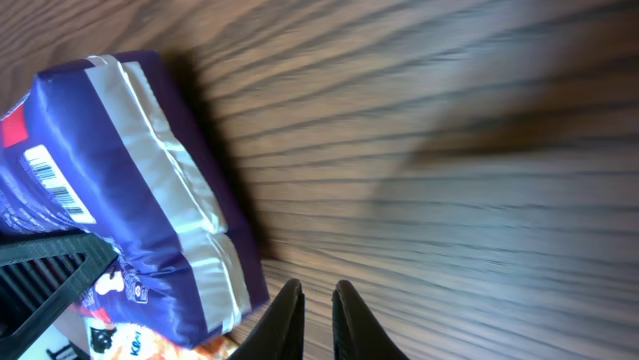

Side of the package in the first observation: left.
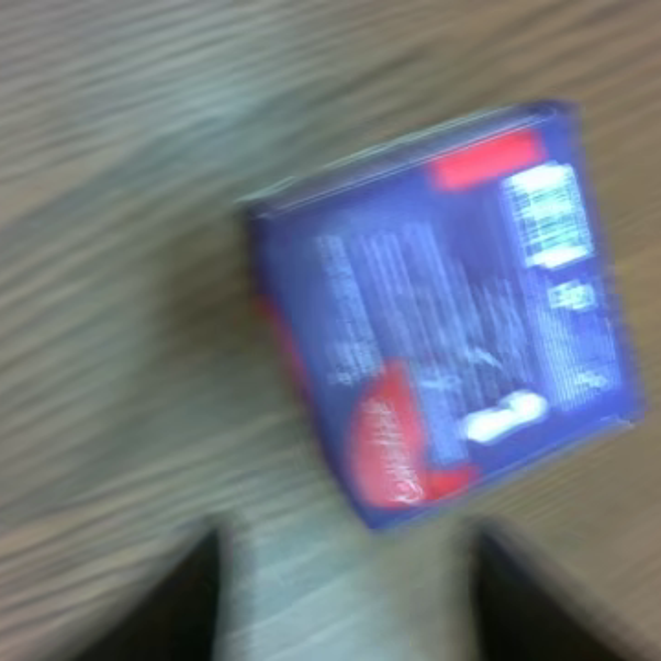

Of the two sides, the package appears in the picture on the right.
